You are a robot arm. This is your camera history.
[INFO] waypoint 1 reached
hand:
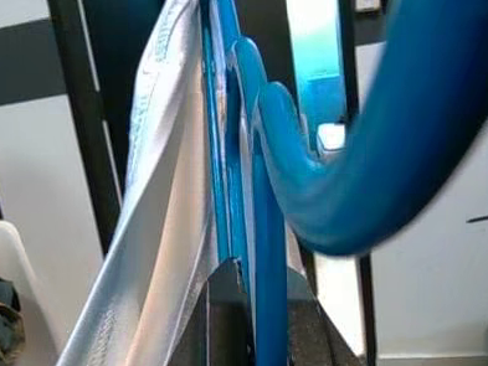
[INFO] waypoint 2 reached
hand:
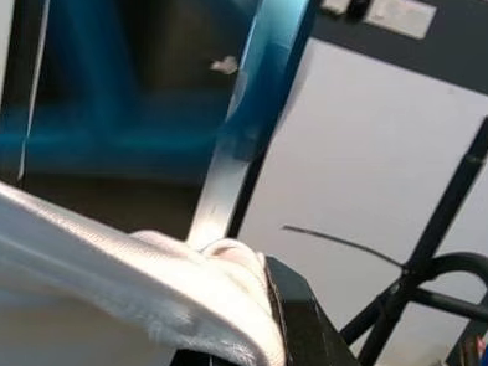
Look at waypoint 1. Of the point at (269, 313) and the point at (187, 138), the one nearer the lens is the point at (269, 313).
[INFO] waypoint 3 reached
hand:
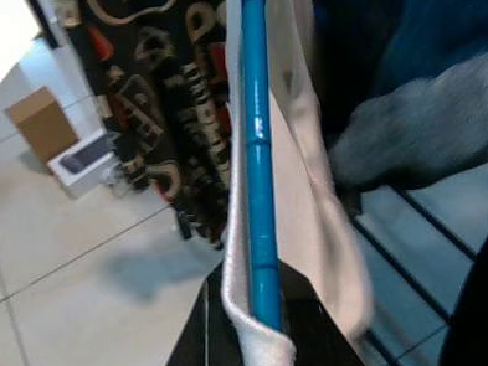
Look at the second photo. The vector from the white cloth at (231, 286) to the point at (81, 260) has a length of 24 mm.
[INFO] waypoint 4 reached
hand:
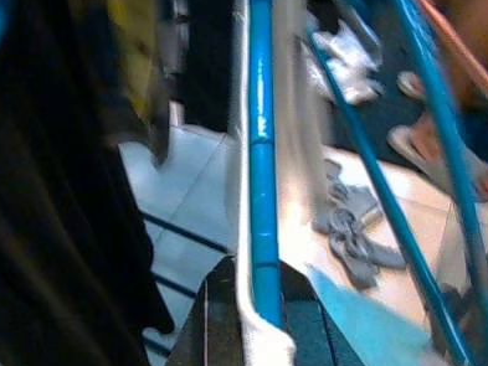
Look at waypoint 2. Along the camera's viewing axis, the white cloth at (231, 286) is 78 mm out.
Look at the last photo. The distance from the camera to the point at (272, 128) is 94 mm.
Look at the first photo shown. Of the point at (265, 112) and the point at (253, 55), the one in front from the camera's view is the point at (265, 112).
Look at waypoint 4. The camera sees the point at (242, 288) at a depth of 77 mm.
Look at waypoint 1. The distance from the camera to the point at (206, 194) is 145 mm.
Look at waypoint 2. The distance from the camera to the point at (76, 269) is 75 mm.
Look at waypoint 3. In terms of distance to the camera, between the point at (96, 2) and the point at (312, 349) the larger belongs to the point at (96, 2).
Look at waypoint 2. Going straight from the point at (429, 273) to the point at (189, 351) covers 541 mm.
